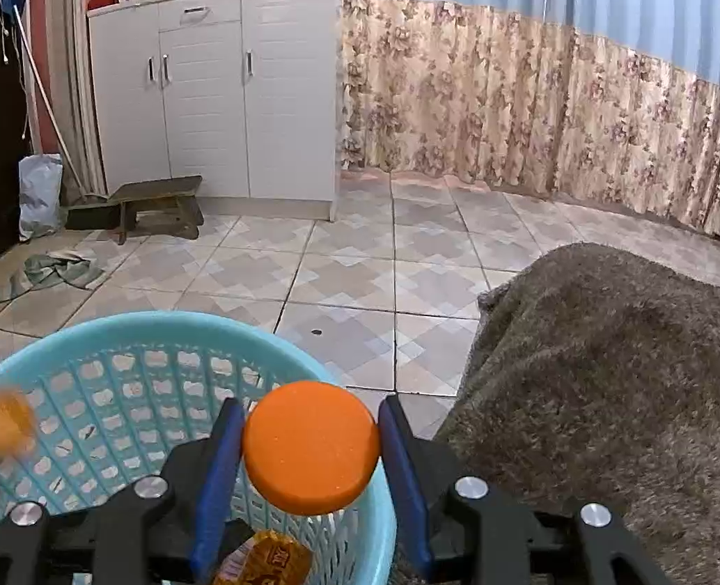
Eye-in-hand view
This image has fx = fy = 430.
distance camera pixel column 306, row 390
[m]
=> I'd estimate 0.120 m.
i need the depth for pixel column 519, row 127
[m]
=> The camera is 1.986 m from pixel column 519, row 127.
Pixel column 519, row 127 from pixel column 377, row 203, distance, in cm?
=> approx 89.0 cm
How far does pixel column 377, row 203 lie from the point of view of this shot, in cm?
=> About 186.5 cm from the camera.
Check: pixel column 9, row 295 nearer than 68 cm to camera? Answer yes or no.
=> No
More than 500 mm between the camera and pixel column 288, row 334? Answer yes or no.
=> Yes
